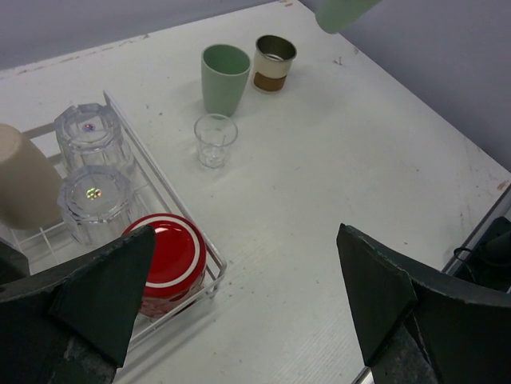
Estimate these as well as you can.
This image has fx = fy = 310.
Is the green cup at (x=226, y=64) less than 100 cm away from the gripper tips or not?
Yes
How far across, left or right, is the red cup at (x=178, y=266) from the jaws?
Left 6.6 cm
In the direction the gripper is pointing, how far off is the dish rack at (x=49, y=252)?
12.3 cm
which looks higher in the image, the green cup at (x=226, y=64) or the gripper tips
The green cup at (x=226, y=64)
